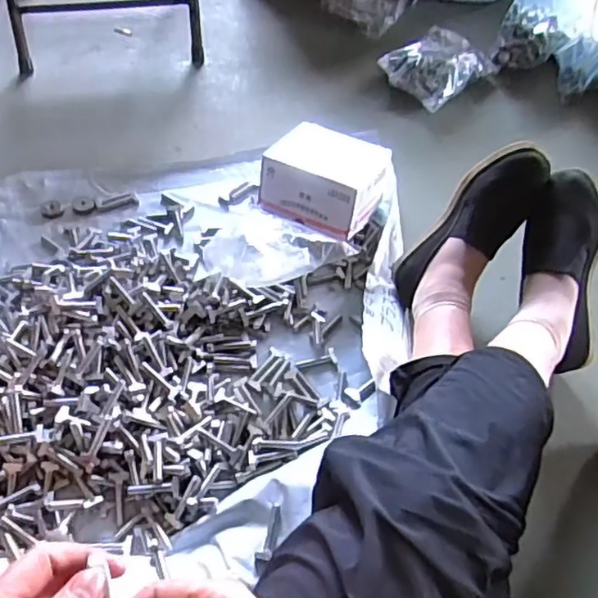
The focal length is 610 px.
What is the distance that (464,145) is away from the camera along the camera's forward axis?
105.0 centimetres

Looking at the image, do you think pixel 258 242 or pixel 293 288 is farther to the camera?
pixel 293 288

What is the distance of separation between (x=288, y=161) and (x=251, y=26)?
0.54m

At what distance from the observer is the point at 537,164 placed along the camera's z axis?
724mm

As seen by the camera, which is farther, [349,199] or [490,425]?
[349,199]

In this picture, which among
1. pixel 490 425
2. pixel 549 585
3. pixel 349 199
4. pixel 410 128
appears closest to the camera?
pixel 490 425

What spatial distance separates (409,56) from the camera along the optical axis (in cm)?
109.0

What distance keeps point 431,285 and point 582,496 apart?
295 millimetres

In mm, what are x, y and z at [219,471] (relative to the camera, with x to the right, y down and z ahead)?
(-87, 190, 668)

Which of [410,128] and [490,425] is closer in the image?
[490,425]

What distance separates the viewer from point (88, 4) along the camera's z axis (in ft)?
3.99

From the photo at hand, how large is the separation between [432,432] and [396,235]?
44.6 centimetres

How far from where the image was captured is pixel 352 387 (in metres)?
0.76

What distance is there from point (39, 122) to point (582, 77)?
0.97m

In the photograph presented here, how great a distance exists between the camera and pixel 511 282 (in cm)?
85.2

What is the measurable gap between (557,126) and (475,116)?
0.499 ft

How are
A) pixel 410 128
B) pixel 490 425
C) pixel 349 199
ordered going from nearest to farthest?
pixel 490 425 < pixel 349 199 < pixel 410 128

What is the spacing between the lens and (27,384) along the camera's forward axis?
691 millimetres

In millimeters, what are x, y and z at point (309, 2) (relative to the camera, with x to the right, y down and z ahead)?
(21, -620, 1281)

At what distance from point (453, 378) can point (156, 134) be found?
686mm

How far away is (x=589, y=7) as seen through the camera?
3.589 feet

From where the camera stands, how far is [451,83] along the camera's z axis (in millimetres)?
1072

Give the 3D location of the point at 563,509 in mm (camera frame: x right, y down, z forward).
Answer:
(297, 237, 695)
